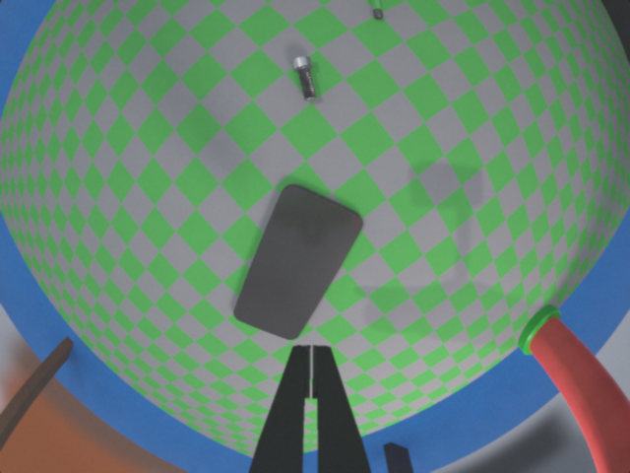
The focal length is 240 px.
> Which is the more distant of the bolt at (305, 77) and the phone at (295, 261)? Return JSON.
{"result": "phone"}
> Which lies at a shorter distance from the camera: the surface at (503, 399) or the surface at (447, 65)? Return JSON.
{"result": "surface at (447, 65)"}
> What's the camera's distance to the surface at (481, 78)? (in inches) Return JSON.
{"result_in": 6.1}
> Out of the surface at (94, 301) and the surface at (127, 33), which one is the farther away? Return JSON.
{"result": "surface at (94, 301)"}
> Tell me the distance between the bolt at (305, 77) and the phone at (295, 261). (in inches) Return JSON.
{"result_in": 5.8}
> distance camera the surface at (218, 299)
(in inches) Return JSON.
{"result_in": 9.0}
